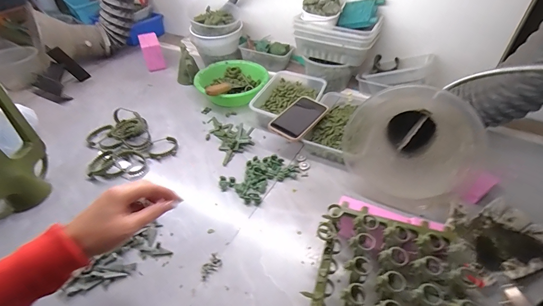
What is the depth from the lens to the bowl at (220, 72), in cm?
85.0
